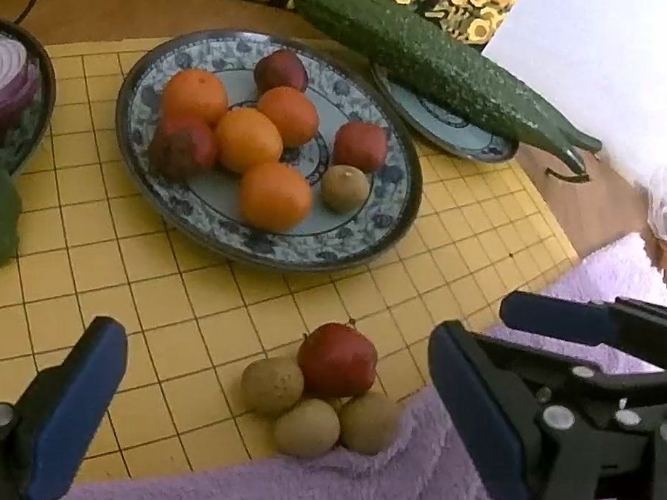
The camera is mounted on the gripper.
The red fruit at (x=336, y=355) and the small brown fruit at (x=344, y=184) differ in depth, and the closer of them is the red fruit.
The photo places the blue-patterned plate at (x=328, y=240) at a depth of 0.22 m.
